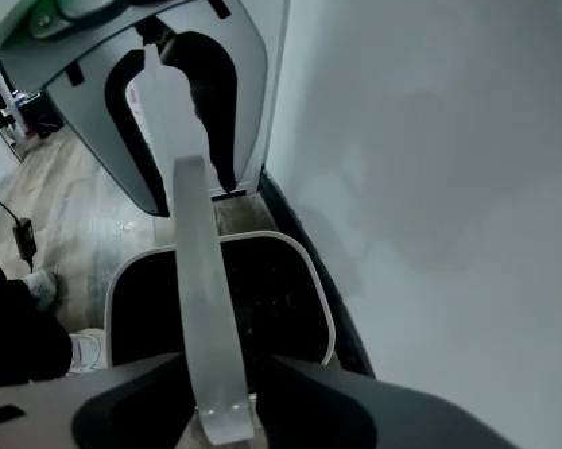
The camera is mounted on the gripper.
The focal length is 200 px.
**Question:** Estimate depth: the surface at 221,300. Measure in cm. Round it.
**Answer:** The estimated depth of the surface at 221,300 from the camera is 9 cm.

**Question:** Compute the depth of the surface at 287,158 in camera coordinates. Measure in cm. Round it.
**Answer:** From where the picture was taken, the surface at 287,158 is about 50 cm away.

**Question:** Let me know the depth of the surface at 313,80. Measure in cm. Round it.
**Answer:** Looking through the camera, the surface at 313,80 is about 34 cm away.

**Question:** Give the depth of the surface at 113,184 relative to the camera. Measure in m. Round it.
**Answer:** Measured from the camera, the surface at 113,184 is 0.60 m away.

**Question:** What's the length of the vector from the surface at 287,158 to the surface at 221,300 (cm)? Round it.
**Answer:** As the crow flies, the surface at 287,158 to the surface at 221,300 is 45 cm.

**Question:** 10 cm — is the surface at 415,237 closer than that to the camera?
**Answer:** no

